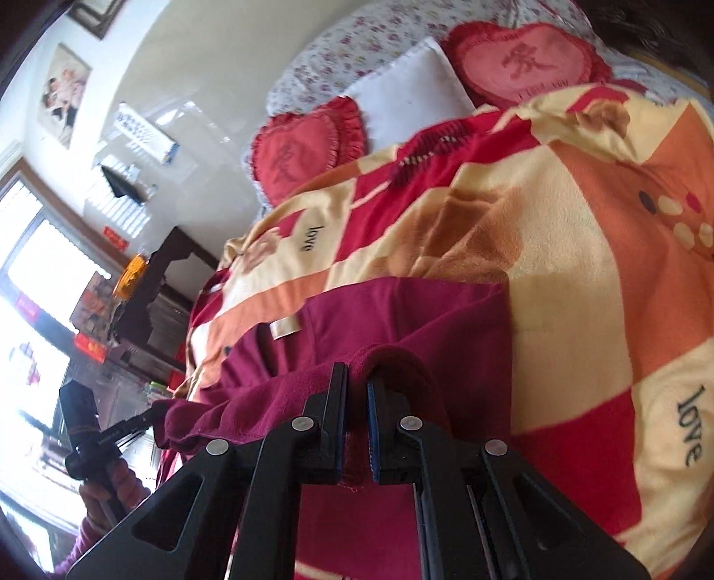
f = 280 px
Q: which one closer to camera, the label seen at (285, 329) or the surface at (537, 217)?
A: The surface at (537, 217).
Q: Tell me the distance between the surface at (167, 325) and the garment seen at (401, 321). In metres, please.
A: Approximately 2.624 metres.
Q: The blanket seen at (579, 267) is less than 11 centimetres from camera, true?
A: No.
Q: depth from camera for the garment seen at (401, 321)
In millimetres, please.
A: Approximately 192 millimetres.
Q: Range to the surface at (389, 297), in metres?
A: Approximately 0.200 metres.
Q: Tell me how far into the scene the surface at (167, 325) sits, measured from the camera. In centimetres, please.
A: Approximately 209.5 centimetres.
